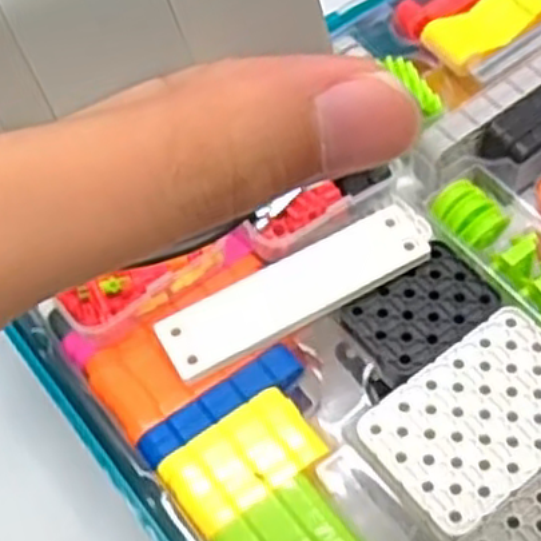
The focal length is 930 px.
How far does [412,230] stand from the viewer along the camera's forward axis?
344 millimetres

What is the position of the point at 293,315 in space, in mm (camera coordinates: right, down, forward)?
(8, 16, 330)

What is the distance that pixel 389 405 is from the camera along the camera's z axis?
1.024 feet

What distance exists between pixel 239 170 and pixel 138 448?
0.21 meters

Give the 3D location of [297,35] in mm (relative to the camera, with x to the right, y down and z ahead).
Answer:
(4, -31, 123)

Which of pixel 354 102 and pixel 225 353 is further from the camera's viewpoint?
pixel 225 353

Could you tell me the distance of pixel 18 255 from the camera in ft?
0.35

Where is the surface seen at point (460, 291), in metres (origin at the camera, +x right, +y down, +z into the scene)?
(0.069, 0.008, 0.335)

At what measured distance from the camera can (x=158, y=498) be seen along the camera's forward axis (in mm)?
300

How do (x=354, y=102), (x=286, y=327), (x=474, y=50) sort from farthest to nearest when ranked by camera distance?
(x=474, y=50), (x=286, y=327), (x=354, y=102)

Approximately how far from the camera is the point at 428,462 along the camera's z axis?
30.0 cm

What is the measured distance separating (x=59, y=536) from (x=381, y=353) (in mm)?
135

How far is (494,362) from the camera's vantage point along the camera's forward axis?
0.32 meters

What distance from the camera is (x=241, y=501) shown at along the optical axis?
29.6cm

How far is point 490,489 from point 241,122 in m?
0.21

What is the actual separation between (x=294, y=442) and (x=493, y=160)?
150 millimetres

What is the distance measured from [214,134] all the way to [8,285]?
30 mm

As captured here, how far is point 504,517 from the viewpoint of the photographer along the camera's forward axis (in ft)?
0.95

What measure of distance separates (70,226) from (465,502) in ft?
0.71

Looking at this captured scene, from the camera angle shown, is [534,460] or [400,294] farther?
[400,294]

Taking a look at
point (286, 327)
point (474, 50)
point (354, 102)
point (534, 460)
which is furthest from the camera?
point (474, 50)

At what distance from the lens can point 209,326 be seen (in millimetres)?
327

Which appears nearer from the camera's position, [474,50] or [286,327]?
[286,327]
